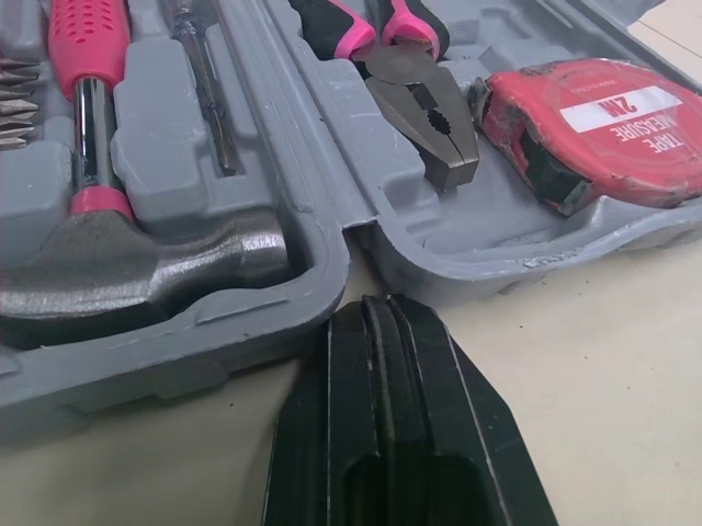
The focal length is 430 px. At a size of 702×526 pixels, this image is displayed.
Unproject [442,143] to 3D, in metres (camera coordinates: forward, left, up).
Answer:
(0.113, -0.023, 0.032)

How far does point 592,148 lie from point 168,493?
0.122m

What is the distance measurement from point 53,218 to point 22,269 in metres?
0.016

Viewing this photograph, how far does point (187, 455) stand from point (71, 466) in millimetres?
20

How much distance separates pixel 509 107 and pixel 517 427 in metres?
0.094

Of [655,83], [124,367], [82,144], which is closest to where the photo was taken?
[124,367]

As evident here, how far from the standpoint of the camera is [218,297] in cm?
7.6

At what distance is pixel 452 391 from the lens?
0.065 m

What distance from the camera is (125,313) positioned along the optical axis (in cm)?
7.4

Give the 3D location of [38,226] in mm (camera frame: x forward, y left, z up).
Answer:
(87, 64, 8)

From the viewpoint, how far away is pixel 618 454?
0.277 ft

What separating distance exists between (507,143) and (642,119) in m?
0.035

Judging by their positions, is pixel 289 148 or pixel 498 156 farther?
pixel 498 156

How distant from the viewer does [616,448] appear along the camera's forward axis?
0.085 meters

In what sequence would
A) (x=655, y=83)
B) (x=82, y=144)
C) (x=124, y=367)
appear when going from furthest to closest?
(x=655, y=83) → (x=82, y=144) → (x=124, y=367)

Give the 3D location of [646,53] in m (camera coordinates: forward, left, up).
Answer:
(0.151, -0.102, 0.074)

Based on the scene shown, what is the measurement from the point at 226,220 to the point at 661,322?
0.339 feet

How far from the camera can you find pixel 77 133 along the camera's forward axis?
0.104 meters

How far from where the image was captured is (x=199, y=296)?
79 millimetres

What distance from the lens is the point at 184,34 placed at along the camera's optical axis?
0.138 metres

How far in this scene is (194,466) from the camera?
7.8 cm

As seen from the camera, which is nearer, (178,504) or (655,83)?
(178,504)
